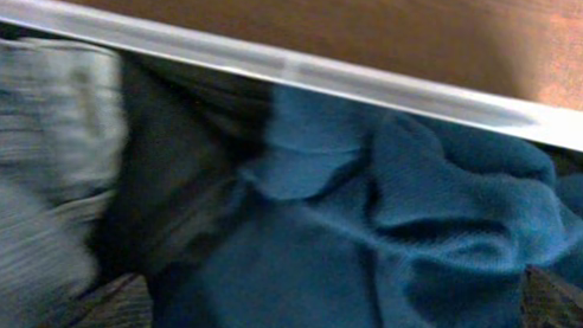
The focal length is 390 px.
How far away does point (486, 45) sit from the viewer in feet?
0.720

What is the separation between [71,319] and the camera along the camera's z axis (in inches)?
2.82

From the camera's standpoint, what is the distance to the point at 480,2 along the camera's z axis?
214mm

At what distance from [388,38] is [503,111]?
0.136 metres

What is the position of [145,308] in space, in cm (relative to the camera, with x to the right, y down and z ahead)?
(-3.3, 3.3, 9.0)

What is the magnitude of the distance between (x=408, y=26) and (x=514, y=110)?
135mm

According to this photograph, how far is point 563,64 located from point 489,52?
0.140 feet

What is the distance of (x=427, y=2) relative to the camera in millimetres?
220

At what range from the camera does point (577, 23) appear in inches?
8.07

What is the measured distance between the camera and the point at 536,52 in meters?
0.215

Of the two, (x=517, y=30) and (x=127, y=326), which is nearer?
(x=127, y=326)

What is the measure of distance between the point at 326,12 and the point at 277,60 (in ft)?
0.416

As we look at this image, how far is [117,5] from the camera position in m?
0.263

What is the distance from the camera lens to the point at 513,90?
22.3 cm

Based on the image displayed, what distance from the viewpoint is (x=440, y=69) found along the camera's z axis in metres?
0.229

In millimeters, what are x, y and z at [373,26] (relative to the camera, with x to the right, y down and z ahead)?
(51, -85, 231)

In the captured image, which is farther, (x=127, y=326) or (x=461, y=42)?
(x=461, y=42)

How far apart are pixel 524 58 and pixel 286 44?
14.5 centimetres

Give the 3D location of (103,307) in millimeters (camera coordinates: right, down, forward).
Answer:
(-36, 27, 77)

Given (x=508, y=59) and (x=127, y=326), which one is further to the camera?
(x=508, y=59)

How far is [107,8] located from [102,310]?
24.8 centimetres
